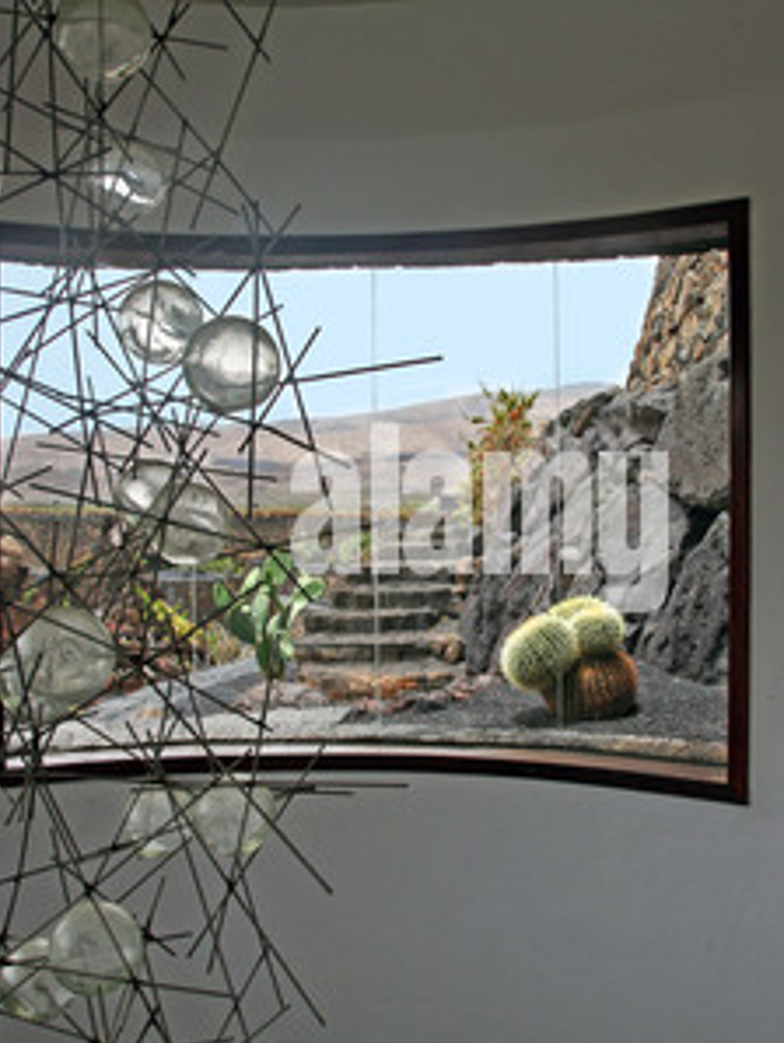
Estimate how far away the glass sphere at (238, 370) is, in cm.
79.7
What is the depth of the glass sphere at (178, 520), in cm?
89.3
